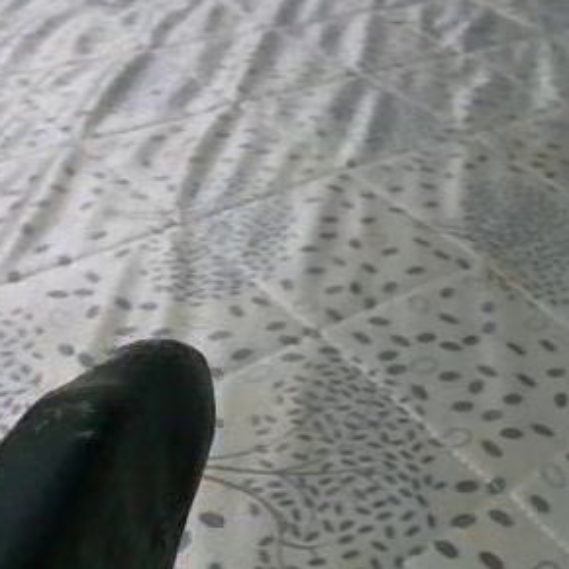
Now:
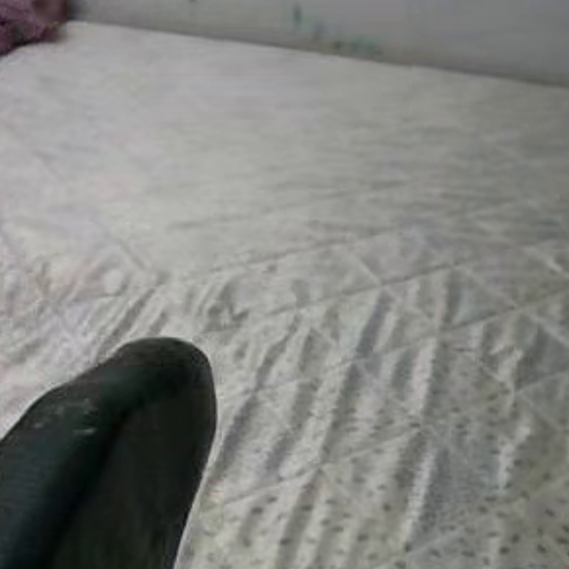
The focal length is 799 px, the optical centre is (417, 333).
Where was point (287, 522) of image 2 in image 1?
[198, 145]
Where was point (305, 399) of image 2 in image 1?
[213, 54]
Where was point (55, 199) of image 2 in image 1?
out of view
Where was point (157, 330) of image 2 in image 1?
[24, 1]
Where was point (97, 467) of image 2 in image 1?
on the gripper
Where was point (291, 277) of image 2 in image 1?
out of view
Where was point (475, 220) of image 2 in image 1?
out of view
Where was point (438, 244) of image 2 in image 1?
out of view
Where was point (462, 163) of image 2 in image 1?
out of view
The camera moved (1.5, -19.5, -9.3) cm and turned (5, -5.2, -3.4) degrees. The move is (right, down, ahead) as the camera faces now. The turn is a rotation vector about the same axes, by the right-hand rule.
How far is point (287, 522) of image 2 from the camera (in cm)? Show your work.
In image 1: (198, 145)
Lens distortion: small
With the camera's turn undone = (198, 145) rotated by (-5, 5.2, 3.4) degrees = (286, 210)
Shift in y = 210 - 522 = -312 px
Pixels from centre = 210 - 333 = -123 px
Depth = (focal length * move down - pixels from centre * move ahead) / shift = (799 * (-19.5) - (-123) * (-9.3)) / (-312) = (-15580.5 - 1143.9) / (-312) = -16724.4 / (-312) = 53.6 cm
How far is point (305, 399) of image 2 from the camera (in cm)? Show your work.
In image 1: (213, 54)
Lens distortion: small
With the camera's turn undone = (213, 54) rotated by (-5, 5.2, 3.4) degrees = (307, 125)
Shift in y = 125 - 399 = -274 px
Pixels from centre = 125 - 333 = -208 px
Depth = (focal length * move down - pixels from centre * move ahead) / shift = (799 * (-19.5) - (-208) * (-9.3)) / (-274) = (-15580.5 - 1934.4) / (-274) = -17514.9 / (-274) = 63.9 cm
